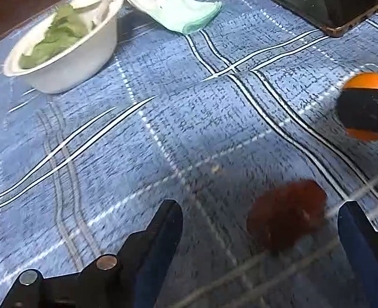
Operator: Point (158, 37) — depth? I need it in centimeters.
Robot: 28.5 cm
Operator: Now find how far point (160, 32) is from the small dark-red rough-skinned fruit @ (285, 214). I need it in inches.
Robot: 9.5 in
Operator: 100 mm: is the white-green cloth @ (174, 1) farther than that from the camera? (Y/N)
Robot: Y
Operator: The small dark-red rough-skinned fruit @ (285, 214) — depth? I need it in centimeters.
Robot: 13.0 cm
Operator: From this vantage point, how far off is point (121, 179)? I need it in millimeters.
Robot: 194 mm
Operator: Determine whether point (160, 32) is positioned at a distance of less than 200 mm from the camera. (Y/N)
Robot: N
